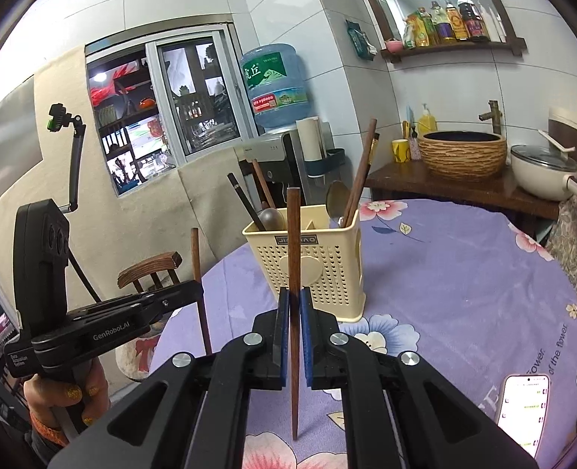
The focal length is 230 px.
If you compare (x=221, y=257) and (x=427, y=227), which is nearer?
(x=427, y=227)

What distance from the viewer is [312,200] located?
0.981 m

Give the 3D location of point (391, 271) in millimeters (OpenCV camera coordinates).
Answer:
(178, 64, 369)

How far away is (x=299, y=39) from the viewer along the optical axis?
0.782 m

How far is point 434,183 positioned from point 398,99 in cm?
62.2

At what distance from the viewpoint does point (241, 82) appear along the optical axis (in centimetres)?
100.5

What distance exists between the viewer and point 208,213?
3.458 feet

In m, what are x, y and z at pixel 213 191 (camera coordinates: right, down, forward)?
(-0.358, -0.204, 1.047)

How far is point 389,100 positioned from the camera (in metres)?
0.942

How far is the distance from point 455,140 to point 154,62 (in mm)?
1410

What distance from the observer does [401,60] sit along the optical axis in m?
0.818

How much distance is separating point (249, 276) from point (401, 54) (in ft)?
3.820

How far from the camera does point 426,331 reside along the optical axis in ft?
0.797

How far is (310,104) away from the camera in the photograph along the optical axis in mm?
962

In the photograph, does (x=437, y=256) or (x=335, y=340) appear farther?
(x=437, y=256)

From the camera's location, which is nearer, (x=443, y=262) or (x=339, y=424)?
(x=339, y=424)

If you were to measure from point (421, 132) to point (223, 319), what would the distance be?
111.6 cm

